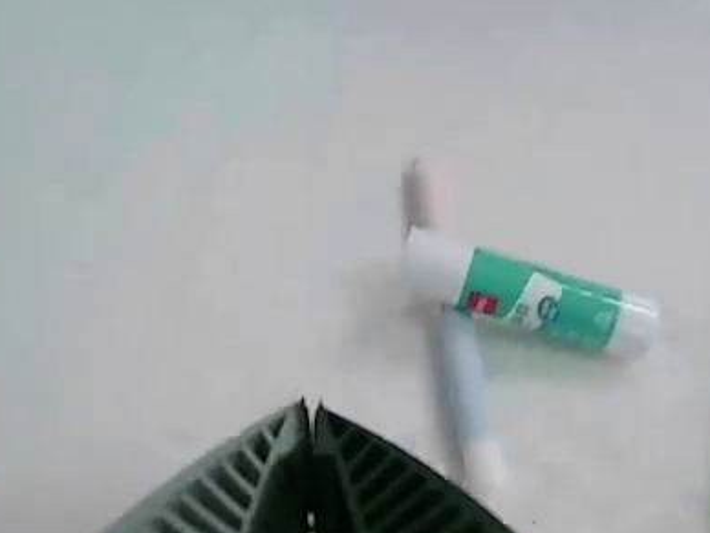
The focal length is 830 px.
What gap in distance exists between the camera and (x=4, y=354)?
0.253 m

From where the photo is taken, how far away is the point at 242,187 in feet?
0.937

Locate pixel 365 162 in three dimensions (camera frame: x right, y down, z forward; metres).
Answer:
(0.004, -0.036, 0.288)

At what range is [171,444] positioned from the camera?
9.16 inches

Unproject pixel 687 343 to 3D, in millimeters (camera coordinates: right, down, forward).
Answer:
(95, 22, 240)

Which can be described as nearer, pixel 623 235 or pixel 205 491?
pixel 205 491

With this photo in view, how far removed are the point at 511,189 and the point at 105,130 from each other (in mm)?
149

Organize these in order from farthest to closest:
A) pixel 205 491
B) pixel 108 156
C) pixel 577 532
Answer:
pixel 108 156
pixel 577 532
pixel 205 491

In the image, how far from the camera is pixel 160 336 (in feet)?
0.831

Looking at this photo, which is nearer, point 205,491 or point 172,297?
point 205,491

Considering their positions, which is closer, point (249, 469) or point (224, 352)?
point (249, 469)

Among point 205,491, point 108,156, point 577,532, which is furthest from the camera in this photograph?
point 108,156

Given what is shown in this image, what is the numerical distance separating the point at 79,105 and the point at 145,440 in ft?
0.469

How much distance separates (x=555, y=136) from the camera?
0.289 metres

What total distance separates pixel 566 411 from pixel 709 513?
0.042 metres

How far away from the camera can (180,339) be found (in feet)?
0.827

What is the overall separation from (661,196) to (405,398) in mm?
110

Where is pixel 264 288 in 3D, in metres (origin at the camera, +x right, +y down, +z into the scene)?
(-0.029, 0.007, 0.260)

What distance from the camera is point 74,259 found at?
272mm

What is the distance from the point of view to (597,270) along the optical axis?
0.843ft

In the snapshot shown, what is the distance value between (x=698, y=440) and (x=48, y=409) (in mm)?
181

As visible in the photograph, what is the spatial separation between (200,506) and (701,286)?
0.194 m

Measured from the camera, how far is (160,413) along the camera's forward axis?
0.781 ft
